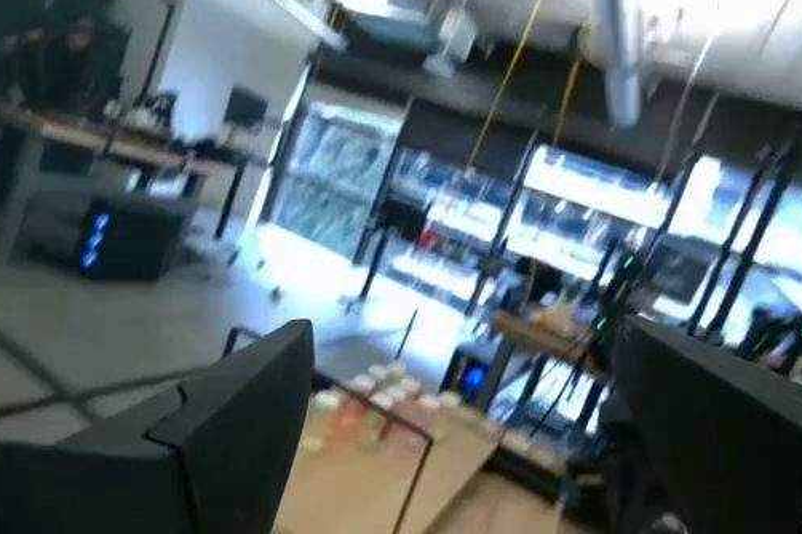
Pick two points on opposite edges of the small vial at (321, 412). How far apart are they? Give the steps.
Actual size ≈ 6.7 cm
Edge pixels: (309, 450), (329, 390)
Apparent size = sqrt((329 - 309)^2 + (450 - 390)^2) = 63 px
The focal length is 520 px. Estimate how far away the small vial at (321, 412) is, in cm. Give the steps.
Distance = focal length * actual size / apparent size = 520 * 6.7 / 63 = 55.3 cm
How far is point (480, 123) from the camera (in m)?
3.555
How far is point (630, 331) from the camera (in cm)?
9.8
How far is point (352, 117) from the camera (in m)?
3.722
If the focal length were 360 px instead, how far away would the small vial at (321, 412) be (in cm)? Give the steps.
Distance = focal length * actual size / apparent size = 360 * 6.7 / 63 = 38.3 cm
